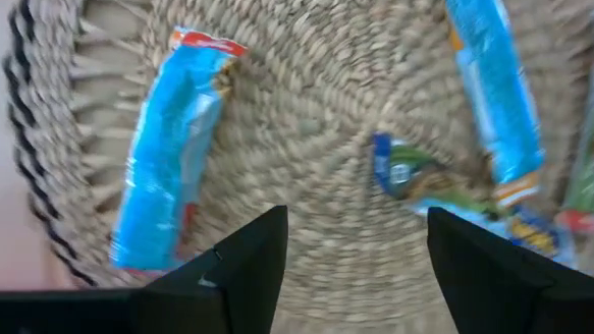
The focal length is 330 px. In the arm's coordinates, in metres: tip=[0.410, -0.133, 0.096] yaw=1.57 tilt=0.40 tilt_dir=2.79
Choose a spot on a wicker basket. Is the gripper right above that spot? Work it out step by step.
Wicker basket: pixel (304, 78)
Going straight down, the gripper lands at: (326, 200)
Error right in the image: about -0.013 m
Error up in the image: about 0.066 m
Image right, in the arm's axes = (cos(yaw), sin(yaw)) = (cos(1.57), sin(1.57)) = (0.001, 1.000)
Image up, in the arm's axes = (-sin(yaw), cos(yaw)) = (-1.000, 0.001)
Move = error right * image right + error up * image up = -0.013 * (0.001, 1.000) + 0.066 * (-1.000, 0.001) = (-0.066, -0.013) m
Goal = tip + move = (0.410, -0.133) + (-0.066, -0.013) = (0.344, -0.146) m
Distance to move = sqrt((-0.066)^2 + (-0.013)^2) = 0.067 m
Lined up (within 0.02 m)? 0.067 >= 0.02, so no
